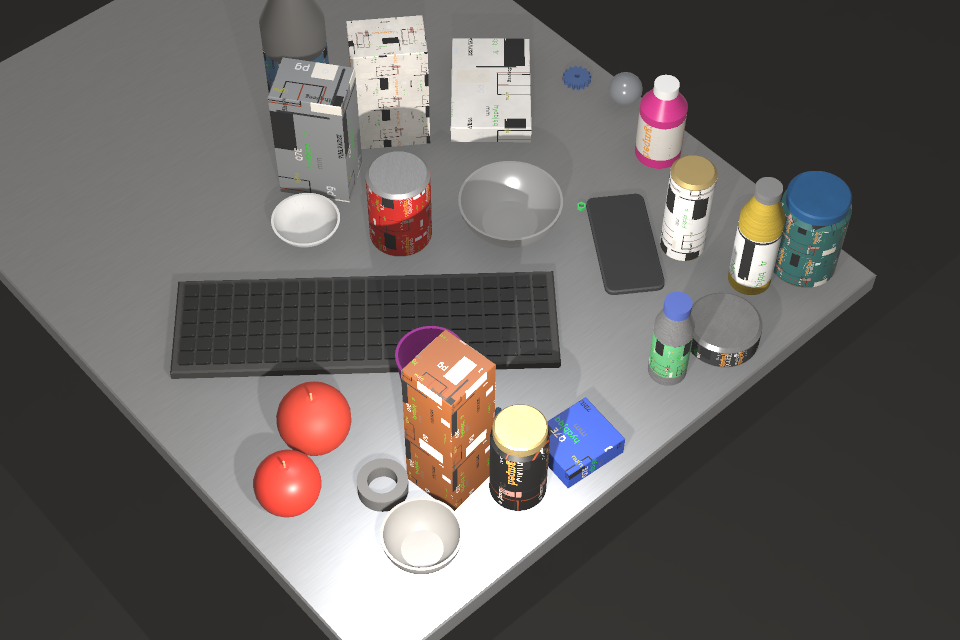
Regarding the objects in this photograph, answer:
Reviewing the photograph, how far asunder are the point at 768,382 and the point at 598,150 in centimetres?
100.1

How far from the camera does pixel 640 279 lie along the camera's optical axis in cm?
190.7

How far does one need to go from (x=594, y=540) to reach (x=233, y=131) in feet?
3.370

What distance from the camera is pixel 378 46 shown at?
192.4 centimetres

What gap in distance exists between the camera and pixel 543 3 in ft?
11.473

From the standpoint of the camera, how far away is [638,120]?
1993mm

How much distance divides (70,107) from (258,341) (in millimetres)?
464

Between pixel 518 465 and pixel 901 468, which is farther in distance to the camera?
pixel 901 468

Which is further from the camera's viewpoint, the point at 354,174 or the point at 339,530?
the point at 354,174

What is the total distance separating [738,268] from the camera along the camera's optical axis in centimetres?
187.9

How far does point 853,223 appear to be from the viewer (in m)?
3.136

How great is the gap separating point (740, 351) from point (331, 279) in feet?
1.554

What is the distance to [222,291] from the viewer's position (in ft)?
6.175

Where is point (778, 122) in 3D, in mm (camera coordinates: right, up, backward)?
(598, 396, -3293)

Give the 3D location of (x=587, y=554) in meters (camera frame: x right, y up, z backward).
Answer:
(0.177, -0.386, -2.707)

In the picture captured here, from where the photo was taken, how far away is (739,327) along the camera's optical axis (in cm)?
183.3

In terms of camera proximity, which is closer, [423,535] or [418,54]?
[423,535]
